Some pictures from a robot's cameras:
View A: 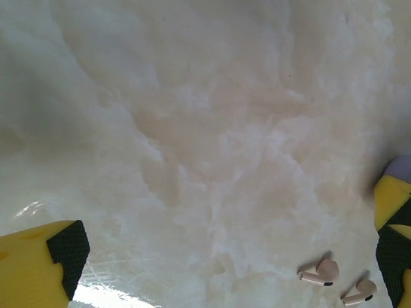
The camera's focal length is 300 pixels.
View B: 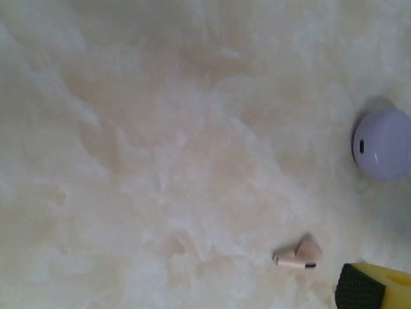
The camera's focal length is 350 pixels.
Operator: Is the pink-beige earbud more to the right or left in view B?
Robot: right
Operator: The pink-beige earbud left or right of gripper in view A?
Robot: right
